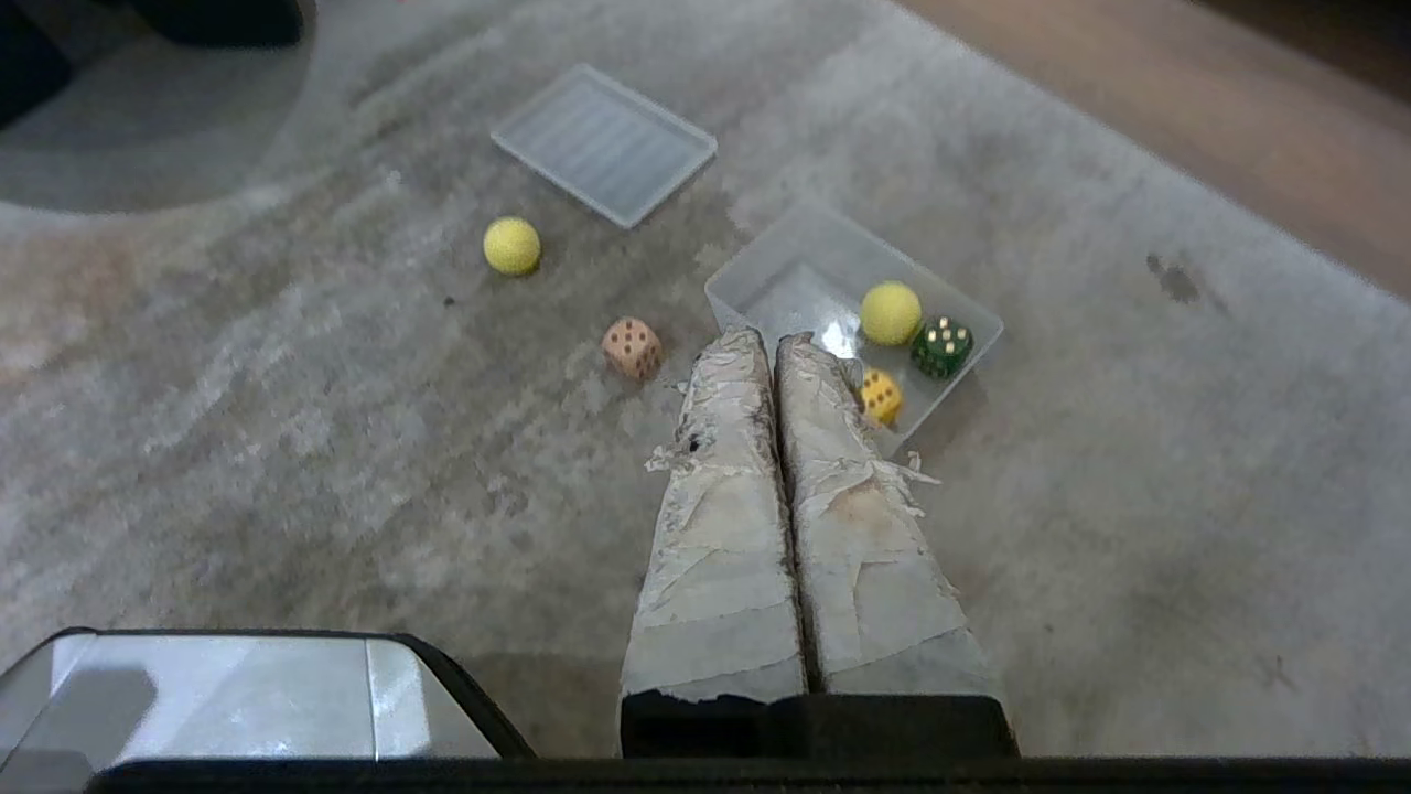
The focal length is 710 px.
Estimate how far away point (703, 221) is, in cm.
90.2
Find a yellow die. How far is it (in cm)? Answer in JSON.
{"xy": [879, 387], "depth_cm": 72.0}
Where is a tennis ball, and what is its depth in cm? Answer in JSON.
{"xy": [889, 301], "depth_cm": 76.0}
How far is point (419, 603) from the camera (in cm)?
70.2
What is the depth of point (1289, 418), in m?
0.75
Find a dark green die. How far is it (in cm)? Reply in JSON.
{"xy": [943, 345], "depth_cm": 74.1}
